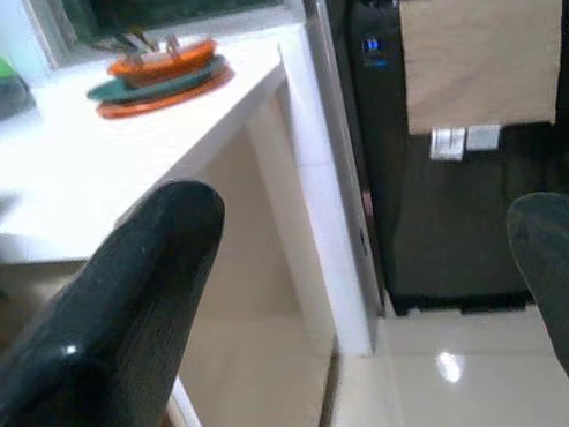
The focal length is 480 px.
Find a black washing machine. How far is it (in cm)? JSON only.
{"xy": [479, 118], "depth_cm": 99.9}
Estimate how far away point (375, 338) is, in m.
1.186
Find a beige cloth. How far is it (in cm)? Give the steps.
Pixel: (481, 50)
Edge pixels: (404, 62), (561, 46)
Apparent span = √((561 - 404)² + (62 - 46)²) = 158 px
True span ≈ 30.4 cm
Distance from the camera = focal length × true span / apparent span = 480 × 30.4 / 158 = 92.4 cm
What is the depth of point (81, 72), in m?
0.934
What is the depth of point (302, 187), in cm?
94.6
